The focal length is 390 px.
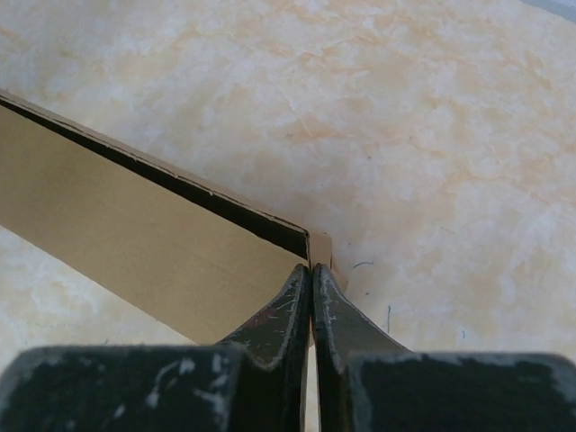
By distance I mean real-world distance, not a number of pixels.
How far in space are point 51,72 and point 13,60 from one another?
0.06m

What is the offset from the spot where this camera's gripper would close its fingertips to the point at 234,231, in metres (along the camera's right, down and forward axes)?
(-0.036, -0.014, 0.045)

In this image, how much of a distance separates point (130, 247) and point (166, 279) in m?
0.03

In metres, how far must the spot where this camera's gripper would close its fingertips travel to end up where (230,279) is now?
0.06

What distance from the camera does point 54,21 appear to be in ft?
1.69

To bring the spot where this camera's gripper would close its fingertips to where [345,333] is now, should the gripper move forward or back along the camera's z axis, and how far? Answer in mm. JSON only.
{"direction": "back", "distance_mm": 67}

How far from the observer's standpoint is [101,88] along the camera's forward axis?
474 mm

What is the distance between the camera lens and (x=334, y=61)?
42.6 centimetres

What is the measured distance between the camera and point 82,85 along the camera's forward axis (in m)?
0.48

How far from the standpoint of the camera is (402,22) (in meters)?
0.42

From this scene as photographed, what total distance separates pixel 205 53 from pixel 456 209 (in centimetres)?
33.0

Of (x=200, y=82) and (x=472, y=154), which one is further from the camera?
(x=200, y=82)

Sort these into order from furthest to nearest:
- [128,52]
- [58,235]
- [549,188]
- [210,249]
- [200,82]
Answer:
1. [128,52]
2. [200,82]
3. [549,188]
4. [58,235]
5. [210,249]

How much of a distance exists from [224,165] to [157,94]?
12.5 cm

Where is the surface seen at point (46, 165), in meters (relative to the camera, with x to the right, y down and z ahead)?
(-0.133, -0.028, 0.227)

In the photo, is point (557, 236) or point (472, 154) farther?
point (472, 154)

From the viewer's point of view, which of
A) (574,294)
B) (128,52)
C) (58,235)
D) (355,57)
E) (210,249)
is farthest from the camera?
(128,52)

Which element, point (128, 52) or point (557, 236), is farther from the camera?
point (128, 52)

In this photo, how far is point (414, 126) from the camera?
0.39m

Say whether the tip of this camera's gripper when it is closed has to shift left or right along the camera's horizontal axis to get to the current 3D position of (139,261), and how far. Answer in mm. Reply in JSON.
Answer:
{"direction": "left", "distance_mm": 84}

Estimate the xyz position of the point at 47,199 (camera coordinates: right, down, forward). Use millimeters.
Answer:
(-130, -9, 223)

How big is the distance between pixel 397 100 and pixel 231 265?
29.2 cm

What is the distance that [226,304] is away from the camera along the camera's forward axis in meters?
0.19

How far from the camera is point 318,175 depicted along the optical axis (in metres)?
0.39

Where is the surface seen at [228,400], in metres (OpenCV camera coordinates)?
(-0.005, 0.016, 0.033)

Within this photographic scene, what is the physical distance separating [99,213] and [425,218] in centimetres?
27.4

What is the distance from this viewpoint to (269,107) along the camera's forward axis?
0.43 meters
